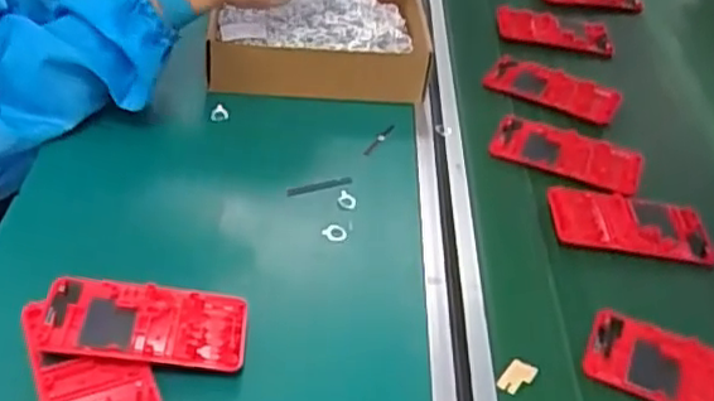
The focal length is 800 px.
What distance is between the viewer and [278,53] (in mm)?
694

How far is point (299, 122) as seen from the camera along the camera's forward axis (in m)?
0.696

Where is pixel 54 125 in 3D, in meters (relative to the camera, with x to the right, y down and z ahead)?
(-0.241, -0.060, 0.627)

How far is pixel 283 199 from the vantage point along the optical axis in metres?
0.613

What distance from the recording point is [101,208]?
0.604 meters

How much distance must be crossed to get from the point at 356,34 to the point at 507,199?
217mm

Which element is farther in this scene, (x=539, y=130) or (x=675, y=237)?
(x=539, y=130)

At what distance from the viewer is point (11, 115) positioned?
610 millimetres

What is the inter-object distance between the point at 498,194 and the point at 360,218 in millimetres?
134

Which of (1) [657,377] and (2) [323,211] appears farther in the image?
(2) [323,211]

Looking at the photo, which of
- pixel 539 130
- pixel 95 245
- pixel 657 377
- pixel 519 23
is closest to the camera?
pixel 657 377

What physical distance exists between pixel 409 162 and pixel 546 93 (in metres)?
0.194

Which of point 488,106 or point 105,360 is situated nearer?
point 105,360

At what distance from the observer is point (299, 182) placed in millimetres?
620

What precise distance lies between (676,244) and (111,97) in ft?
1.494

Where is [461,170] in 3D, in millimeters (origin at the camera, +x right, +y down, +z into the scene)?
(89, -26, 691)

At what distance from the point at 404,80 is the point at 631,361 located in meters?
0.310

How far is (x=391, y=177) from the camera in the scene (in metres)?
0.647

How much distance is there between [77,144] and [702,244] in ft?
1.618

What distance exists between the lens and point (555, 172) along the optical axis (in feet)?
2.236

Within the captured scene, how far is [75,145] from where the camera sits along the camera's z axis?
62.8cm

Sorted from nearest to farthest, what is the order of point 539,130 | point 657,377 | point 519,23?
point 657,377, point 539,130, point 519,23

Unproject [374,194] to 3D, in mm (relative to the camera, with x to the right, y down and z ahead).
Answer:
(13, -5, 630)
